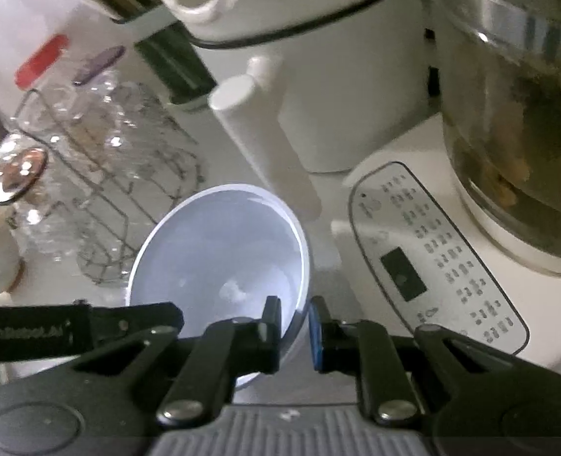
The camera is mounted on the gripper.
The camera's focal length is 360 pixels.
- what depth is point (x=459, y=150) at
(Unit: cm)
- 16.2 centimetres
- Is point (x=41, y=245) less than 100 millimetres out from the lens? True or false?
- false
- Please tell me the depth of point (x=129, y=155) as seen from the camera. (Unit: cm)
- 27.1 centimetres
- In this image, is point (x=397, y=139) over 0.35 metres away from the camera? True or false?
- false
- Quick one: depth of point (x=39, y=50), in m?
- 0.353 metres
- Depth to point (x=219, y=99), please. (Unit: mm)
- 167 millimetres
